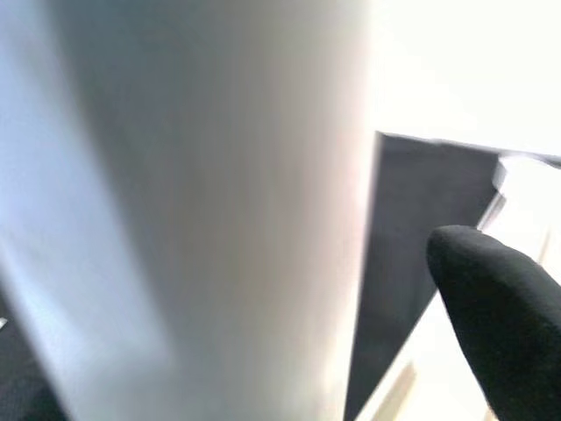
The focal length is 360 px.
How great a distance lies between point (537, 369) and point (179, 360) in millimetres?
62

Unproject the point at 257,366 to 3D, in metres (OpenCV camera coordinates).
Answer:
(-0.004, 0.029, 0.065)

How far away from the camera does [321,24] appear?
82mm

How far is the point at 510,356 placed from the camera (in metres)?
0.07

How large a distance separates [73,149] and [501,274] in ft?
0.36

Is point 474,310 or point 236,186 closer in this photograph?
point 236,186

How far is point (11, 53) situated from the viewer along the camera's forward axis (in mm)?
69

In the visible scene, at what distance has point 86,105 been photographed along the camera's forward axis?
9.3 centimetres

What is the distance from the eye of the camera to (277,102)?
56 mm

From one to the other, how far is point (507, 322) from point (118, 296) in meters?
0.07

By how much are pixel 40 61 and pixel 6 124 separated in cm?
3.9

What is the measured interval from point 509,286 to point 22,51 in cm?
10.7

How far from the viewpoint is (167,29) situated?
0.08 meters

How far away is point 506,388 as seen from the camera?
0.216ft

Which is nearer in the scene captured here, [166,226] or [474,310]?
[166,226]

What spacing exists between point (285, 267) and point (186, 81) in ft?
0.18

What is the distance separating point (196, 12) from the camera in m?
0.07

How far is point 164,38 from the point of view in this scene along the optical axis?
60 millimetres

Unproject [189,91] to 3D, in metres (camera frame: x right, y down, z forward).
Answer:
(-0.023, -0.029, 0.090)

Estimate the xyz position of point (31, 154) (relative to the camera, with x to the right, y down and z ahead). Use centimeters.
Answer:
(-6.8, -1.4, 9.5)

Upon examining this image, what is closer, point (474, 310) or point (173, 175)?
point (173, 175)
